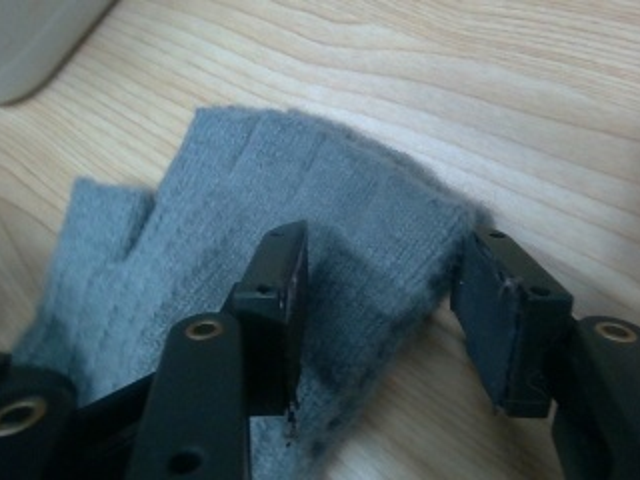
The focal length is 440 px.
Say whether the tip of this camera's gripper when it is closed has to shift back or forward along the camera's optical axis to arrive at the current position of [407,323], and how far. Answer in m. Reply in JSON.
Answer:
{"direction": "back", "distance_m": 0.021}

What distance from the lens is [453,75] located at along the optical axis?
131 millimetres

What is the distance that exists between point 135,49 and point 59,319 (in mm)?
118

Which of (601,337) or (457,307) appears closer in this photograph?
(601,337)

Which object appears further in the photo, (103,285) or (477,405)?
(103,285)

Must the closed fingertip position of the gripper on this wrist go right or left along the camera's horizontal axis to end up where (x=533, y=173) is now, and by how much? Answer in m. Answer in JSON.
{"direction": "right", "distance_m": 0.043}

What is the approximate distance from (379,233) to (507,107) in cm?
6.0

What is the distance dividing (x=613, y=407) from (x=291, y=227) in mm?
66

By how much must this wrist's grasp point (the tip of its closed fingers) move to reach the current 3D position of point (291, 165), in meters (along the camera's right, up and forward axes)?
(-0.021, 0.026, 0.004)

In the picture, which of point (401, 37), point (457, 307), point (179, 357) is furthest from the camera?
point (401, 37)

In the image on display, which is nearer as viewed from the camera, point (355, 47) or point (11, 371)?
point (11, 371)

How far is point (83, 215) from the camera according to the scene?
142 millimetres

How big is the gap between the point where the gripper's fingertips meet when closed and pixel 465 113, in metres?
0.054

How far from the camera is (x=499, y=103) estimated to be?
123 mm

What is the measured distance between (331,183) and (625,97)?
8.2 centimetres

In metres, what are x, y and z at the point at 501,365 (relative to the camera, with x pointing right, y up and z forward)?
(0.031, -0.021, 0.073)

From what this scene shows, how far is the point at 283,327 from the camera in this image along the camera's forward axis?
7.1cm

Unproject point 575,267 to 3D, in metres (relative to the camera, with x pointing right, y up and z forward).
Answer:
(0.061, -0.007, 0.102)

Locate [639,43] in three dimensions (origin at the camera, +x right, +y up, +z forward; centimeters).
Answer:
(8.8, 5.4, 11.5)

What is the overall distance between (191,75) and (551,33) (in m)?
0.126

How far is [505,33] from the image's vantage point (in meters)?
0.130

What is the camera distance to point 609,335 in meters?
0.064

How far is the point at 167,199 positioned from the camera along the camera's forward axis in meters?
0.133

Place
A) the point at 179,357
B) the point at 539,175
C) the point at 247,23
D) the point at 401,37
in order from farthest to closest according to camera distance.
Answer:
the point at 247,23, the point at 401,37, the point at 539,175, the point at 179,357

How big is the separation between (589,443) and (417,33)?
0.416 ft

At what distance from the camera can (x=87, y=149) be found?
175 mm

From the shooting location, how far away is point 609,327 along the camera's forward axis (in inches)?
2.58
